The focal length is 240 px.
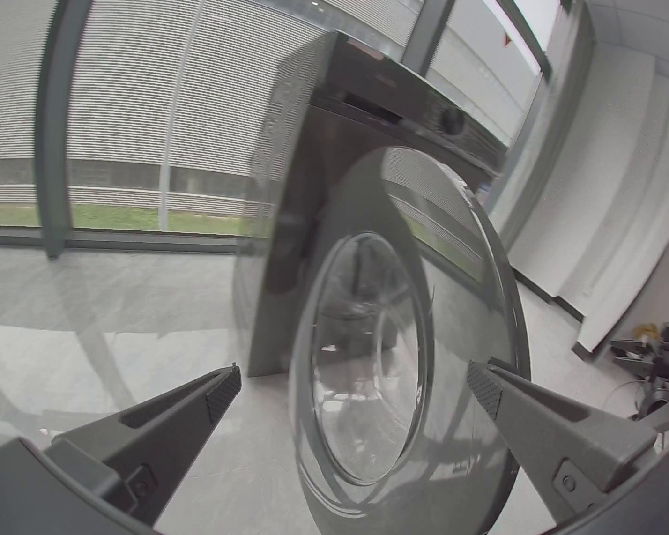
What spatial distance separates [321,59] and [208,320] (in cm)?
81.9

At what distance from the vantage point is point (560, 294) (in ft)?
6.797

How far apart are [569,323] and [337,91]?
291.2 cm

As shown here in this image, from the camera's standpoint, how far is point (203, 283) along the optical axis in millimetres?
925

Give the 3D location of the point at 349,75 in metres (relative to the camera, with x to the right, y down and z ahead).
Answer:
(0.019, -0.277, 0.289)

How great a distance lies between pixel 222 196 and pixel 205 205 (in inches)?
3.69

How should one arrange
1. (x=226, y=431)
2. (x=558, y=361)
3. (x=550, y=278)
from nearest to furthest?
(x=226, y=431) < (x=558, y=361) < (x=550, y=278)

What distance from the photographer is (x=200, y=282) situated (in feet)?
3.035

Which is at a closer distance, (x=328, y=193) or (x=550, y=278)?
(x=328, y=193)

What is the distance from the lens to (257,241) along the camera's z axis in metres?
0.496

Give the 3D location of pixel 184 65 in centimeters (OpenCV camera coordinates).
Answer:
(-58.1, -74.1, 64.8)

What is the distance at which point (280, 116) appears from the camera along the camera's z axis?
40.9cm

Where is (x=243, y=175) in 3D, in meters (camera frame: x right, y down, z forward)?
(-0.420, -0.412, 1.027)

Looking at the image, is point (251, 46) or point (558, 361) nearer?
point (251, 46)

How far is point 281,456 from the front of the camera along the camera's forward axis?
1.705 ft

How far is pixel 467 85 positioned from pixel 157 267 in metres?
1.917

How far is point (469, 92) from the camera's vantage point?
1.146 metres

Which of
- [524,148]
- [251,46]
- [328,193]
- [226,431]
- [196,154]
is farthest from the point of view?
[524,148]

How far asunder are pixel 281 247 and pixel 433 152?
35.5cm

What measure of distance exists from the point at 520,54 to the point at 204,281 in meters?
2.560

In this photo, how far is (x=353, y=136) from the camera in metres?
0.360

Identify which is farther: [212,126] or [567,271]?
[567,271]

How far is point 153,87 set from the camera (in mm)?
647
